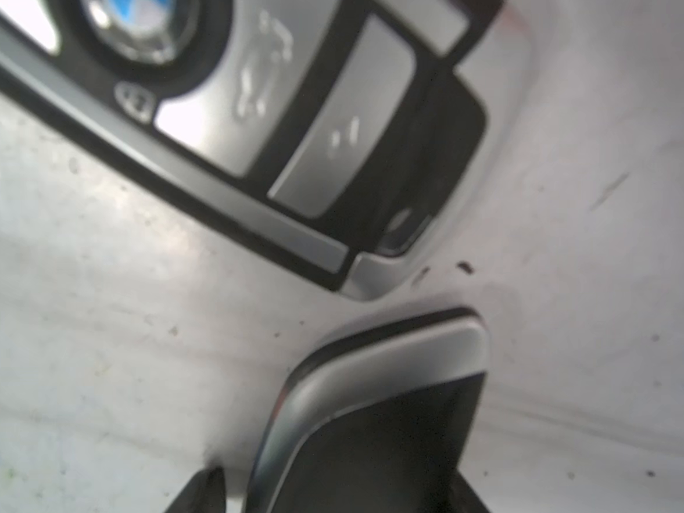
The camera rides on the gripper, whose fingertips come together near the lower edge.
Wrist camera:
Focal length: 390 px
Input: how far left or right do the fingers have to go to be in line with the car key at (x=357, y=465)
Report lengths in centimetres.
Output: 0.6 centimeters to the right
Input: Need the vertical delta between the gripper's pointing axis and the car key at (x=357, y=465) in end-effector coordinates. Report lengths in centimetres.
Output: 2.2 centimeters up
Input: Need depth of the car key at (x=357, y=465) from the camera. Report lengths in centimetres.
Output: approximately 7.6 centimeters
